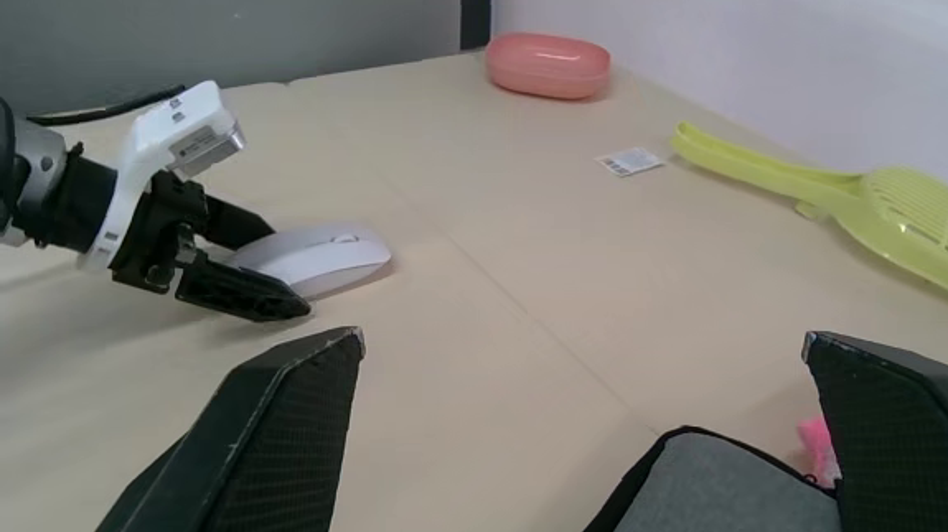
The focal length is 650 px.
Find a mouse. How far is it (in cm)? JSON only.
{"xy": [320, 261], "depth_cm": 40.2}
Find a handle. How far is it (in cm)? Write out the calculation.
Position in the image: (826, 188)
Endpoints: (674, 140), (856, 196)
Size in the image = sqrt((856 - 674)^2 + (196 - 140)^2) = 190 px
Real size ≈ 15.8 cm
Distance from the camera = focal length * real size / size in the image = 650 * 15.8 / 190 = 54.1 cm
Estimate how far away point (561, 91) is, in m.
0.673
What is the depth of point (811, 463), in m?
0.324
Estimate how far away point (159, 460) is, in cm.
6.5
